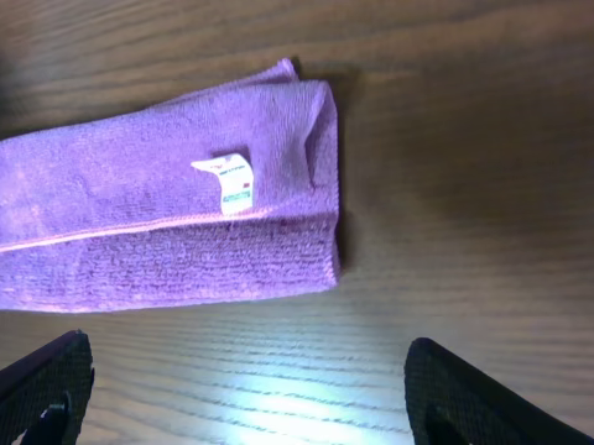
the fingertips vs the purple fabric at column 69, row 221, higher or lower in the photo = lower
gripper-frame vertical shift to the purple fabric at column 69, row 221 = 2.6 centimetres down
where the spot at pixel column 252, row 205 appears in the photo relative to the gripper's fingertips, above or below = above
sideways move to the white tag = 0.7 centimetres to the left
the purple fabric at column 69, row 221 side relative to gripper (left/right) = left
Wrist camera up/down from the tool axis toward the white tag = up
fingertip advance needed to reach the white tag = 11.3 centimetres
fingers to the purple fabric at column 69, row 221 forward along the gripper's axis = 13.9 centimetres
